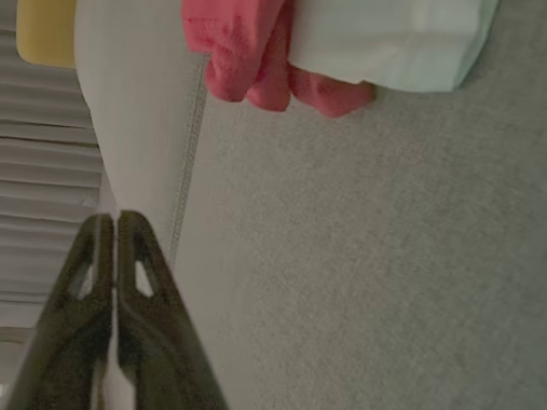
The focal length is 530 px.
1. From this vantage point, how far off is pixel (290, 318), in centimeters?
24.2 centimeters
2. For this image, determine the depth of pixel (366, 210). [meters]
0.203 meters
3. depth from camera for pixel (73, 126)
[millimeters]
3555 millimeters
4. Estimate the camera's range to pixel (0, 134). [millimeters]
3374 millimeters
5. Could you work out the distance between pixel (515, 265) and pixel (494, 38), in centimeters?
6.1 centimeters
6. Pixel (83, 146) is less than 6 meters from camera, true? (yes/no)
yes
